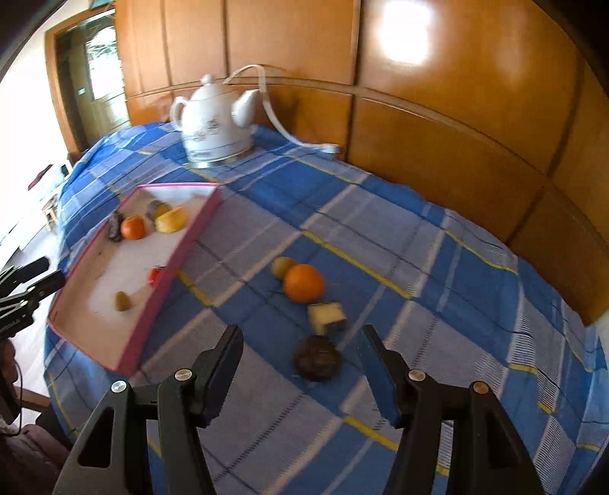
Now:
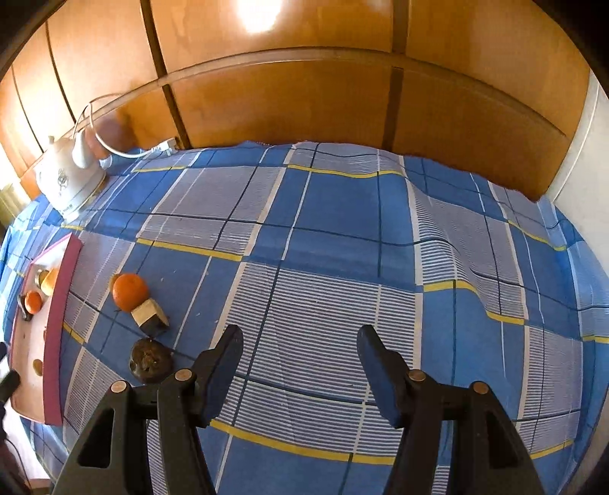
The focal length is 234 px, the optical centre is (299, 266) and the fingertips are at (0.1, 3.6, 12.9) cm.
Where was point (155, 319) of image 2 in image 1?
[340, 324]
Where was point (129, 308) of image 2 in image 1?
[304, 300]
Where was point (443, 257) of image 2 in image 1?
[528, 349]
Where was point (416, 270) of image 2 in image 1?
[509, 351]
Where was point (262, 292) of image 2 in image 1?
[422, 332]
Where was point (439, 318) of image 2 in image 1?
[512, 390]
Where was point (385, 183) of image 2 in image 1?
[506, 277]
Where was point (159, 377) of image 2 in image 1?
[326, 377]
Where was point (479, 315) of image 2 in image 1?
[534, 396]
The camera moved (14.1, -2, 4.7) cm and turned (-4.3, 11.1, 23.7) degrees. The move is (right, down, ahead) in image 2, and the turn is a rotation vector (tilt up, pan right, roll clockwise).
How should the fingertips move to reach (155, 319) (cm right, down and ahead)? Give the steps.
Match in image 1: (340, 324)
Lens distortion: too large to triangulate
Depth ≈ 17.6 cm
Right of the camera ≈ -12.8 cm
Down from the camera ≈ 4.7 cm
Offset = (right, down, depth) - fingertips = (-12.8, 4.7, 17.6) - (0.1, 3.6, 12.9) = (-12.9, 1.1, 4.7) cm
Between the fingers? no
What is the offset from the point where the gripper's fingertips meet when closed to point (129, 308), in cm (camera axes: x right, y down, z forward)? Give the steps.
Match in image 1: (304, 300)
Lens distortion: too large to triangulate
Depth ≈ 18.8 cm
Right of the camera ≈ -17.3 cm
Down from the camera ≈ 4.3 cm
Offset = (right, down, depth) - fingertips = (-17.3, 4.3, 18.8) - (0.1, 3.6, 12.9) = (-17.4, 0.7, 5.9) cm
Between the fingers? no
